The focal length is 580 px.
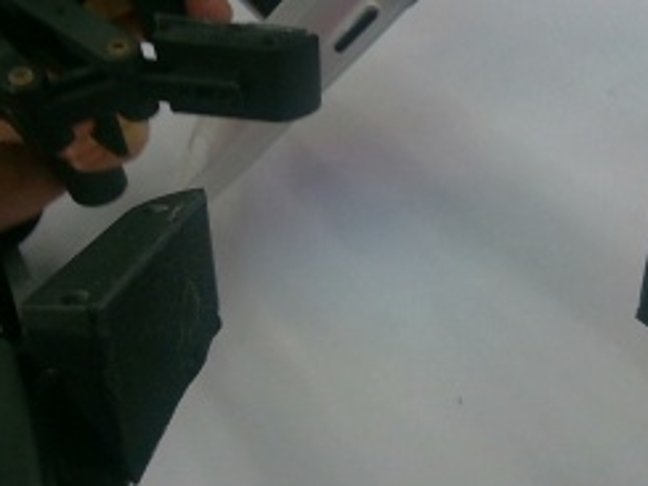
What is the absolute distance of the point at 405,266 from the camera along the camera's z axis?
0.227 meters

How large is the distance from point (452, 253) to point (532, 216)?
1.31 inches

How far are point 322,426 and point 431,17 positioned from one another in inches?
8.15

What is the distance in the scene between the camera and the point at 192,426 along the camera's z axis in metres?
0.237

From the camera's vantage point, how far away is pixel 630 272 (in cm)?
18.5

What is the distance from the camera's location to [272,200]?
0.278 meters

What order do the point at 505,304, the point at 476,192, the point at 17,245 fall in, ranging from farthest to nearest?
1. the point at 17,245
2. the point at 476,192
3. the point at 505,304

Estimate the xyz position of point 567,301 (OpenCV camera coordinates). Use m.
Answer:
(0.083, 0.020, 0.190)

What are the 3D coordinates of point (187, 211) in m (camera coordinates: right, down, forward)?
(-0.021, -0.005, 0.095)

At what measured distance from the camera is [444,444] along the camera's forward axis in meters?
0.187

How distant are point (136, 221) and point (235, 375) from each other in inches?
6.19

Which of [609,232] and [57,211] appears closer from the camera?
[609,232]

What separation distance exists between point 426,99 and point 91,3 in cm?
14.1

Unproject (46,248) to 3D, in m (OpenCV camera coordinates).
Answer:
(-0.152, 0.003, 0.338)

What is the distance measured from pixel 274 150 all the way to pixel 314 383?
12.7 cm

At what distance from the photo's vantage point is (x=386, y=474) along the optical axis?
192 millimetres

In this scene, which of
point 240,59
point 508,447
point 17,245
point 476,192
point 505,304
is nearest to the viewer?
point 240,59

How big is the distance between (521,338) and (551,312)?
0.014 meters

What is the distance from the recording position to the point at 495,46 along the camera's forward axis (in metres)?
0.262

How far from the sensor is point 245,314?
25.2cm

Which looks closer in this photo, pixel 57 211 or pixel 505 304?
pixel 505 304

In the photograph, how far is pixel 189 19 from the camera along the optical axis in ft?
0.491

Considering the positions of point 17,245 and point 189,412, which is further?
point 17,245
